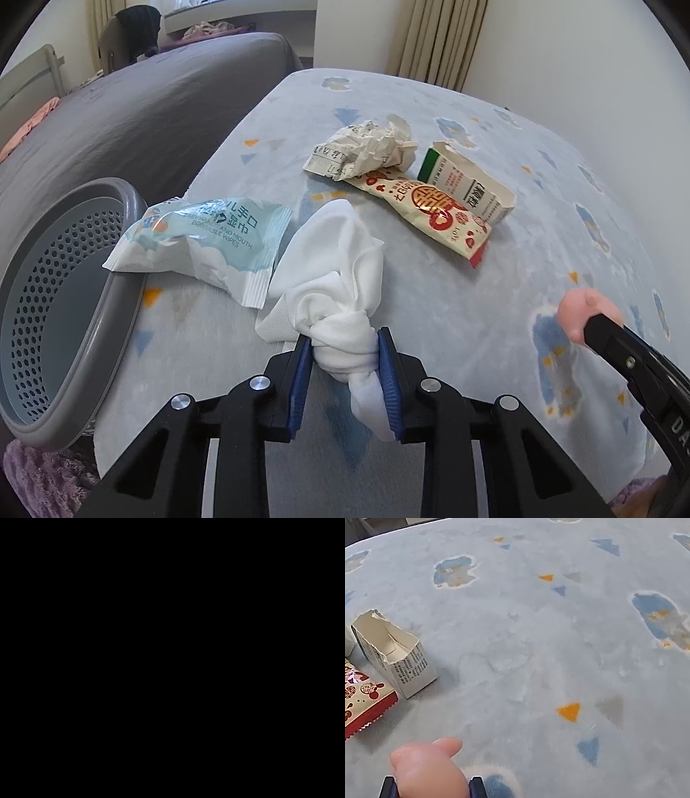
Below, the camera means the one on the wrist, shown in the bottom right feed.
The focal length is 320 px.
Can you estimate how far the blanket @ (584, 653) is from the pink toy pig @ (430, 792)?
About 17.1 cm

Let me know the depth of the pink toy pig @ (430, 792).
About 9.3 cm

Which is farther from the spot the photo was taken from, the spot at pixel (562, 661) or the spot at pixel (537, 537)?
The spot at pixel (537, 537)

